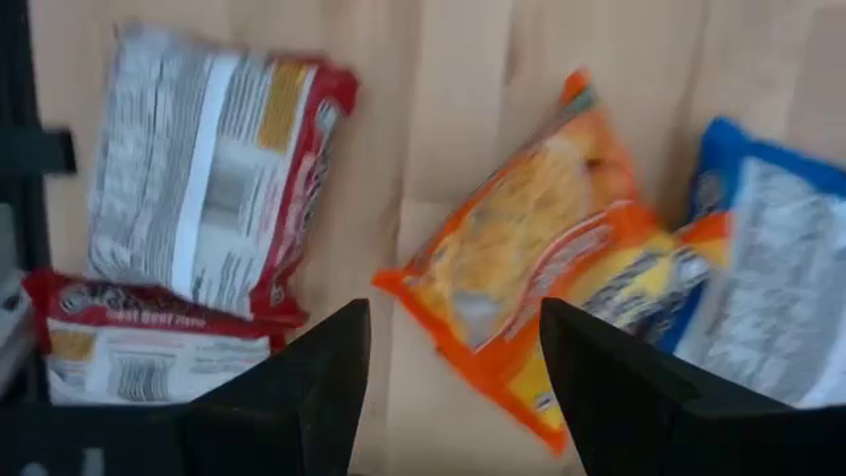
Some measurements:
1. How far should you strafe to line up with the blue packet near column 766, row 277 in centimetres?
Roughly 13.9 centimeters right for the blue packet near column 766, row 277.
2. What's the remaining forward stroke to the blue packet near column 766, row 277 in centimetres?
7.0 centimeters.
3. From the wrist camera view, how far is the orange packet near column 530, row 298 from the fingertips in centimetres?
9.1 centimeters, roughly.
